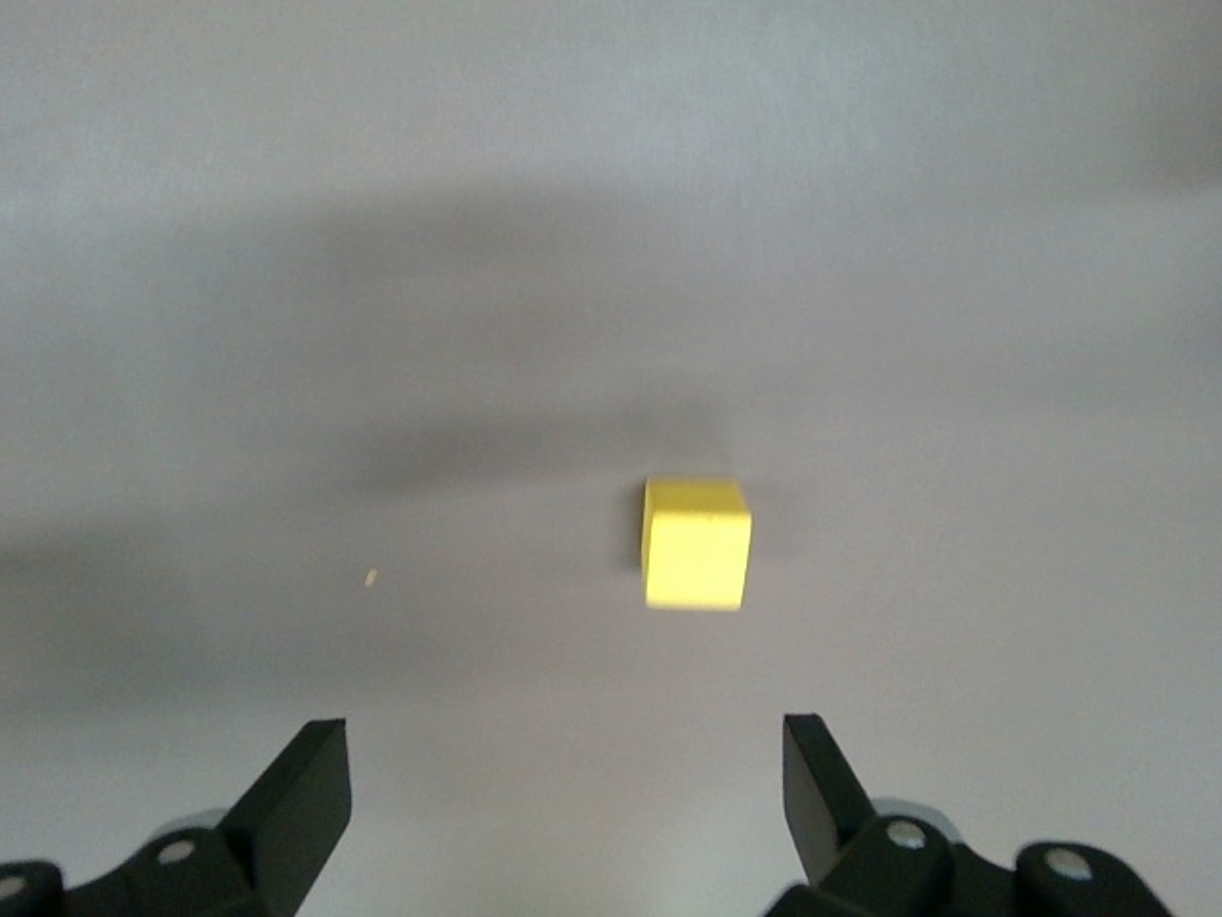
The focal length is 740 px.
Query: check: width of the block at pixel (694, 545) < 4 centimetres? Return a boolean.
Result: False
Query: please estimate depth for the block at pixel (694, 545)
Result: About 36.8 centimetres
